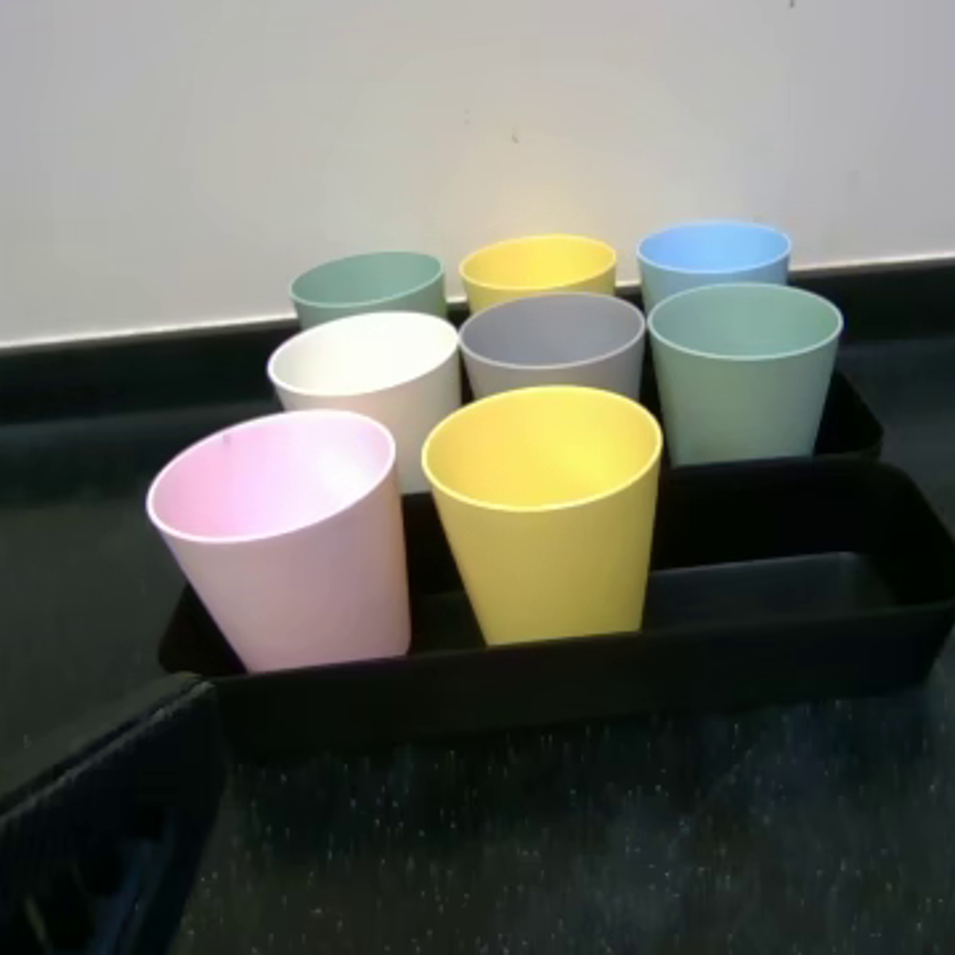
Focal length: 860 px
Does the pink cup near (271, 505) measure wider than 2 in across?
yep
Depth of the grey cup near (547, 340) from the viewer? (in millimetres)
It's 369 mm away.
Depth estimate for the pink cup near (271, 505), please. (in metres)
Approximately 0.291 m.
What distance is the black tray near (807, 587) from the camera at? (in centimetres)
Approximately 32.6 cm.
